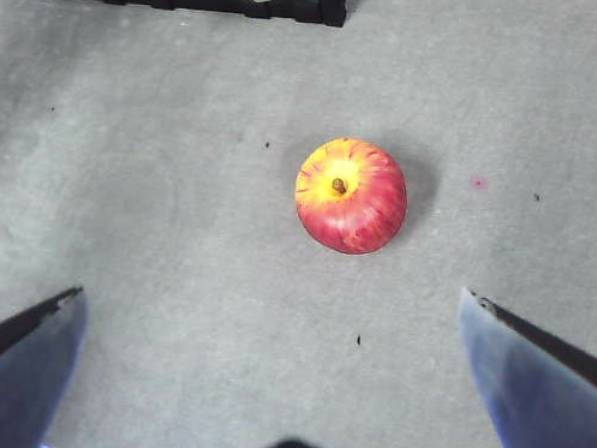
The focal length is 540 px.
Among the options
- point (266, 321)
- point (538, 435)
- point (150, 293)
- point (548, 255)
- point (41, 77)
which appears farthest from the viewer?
point (41, 77)

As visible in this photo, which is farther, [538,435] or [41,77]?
[41,77]

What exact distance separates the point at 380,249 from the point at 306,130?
4.41 inches

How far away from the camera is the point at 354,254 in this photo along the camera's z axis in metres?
0.351

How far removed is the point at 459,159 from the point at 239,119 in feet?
0.571

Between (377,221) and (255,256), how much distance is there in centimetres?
11.0

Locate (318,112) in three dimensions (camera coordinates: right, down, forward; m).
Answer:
(0.016, -0.088, 0.420)

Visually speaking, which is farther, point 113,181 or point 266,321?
point 113,181

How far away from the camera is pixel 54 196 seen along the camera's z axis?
453mm

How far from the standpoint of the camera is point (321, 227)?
13.01 inches

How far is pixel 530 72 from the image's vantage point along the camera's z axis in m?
0.387

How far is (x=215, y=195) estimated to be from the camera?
0.418 metres

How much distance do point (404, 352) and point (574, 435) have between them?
257 mm

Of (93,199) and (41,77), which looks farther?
(41,77)

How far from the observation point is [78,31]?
1.685 ft

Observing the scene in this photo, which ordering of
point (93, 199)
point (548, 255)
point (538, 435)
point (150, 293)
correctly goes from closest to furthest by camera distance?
point (538, 435)
point (548, 255)
point (150, 293)
point (93, 199)

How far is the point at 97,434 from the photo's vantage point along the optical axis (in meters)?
0.379

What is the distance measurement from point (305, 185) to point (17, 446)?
0.251 metres

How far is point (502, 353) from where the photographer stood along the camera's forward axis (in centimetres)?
11.7

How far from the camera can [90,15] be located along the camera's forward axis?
1.697 feet

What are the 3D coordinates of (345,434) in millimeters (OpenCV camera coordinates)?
(29, 129, 341)

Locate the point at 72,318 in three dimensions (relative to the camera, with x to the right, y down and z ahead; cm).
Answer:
(-4.9, 2.0, 11.7)

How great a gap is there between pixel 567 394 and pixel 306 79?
0.368 metres
